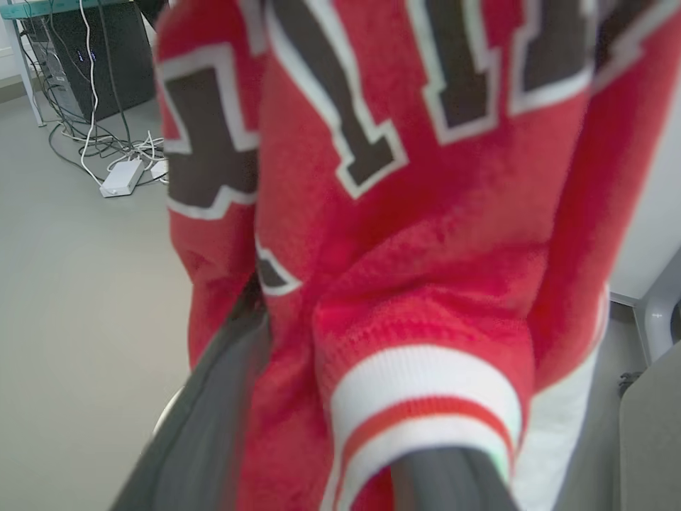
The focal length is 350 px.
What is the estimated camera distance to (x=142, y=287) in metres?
0.758

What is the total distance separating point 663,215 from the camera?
544mm

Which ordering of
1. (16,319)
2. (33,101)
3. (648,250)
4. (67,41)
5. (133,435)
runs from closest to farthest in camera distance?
(133,435) < (648,250) < (16,319) < (67,41) < (33,101)

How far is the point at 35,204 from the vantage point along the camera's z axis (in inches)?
40.62

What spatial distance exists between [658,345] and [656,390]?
0.260 metres

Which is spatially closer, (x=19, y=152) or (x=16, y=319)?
(x=16, y=319)

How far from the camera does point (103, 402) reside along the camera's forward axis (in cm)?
55.6

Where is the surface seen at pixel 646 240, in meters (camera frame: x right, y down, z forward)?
(0.501, -0.025, 0.577)

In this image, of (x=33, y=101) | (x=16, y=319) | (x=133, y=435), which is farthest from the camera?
(x=33, y=101)

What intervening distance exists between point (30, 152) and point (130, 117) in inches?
18.48

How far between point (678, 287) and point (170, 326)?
3.039 ft

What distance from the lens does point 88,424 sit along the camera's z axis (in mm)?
526

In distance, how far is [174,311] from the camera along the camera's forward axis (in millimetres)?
707

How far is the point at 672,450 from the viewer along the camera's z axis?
0.325 metres

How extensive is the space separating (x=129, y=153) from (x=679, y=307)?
1631 millimetres

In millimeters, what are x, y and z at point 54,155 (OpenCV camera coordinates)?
(-1162, -408, 1302)

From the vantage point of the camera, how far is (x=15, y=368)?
59.8 centimetres

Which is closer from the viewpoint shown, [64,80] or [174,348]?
[174,348]

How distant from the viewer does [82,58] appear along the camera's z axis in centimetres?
140.4

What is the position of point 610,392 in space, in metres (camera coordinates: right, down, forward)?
(0.451, 0.230, 0.588)

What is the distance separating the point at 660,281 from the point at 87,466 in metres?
0.973

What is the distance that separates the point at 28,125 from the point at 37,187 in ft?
2.628

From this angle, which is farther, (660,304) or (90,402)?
(660,304)
